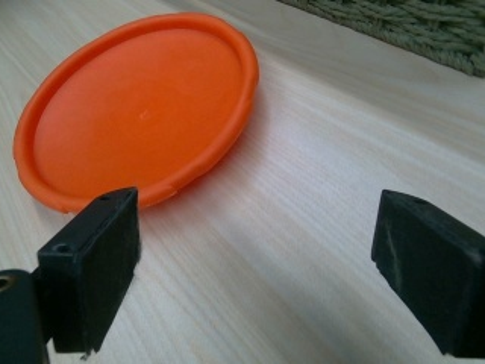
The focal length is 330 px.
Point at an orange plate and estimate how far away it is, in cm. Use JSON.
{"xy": [134, 119], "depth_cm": 20.2}
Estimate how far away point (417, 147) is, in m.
0.15
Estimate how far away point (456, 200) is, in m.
0.13
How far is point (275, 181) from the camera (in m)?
0.16
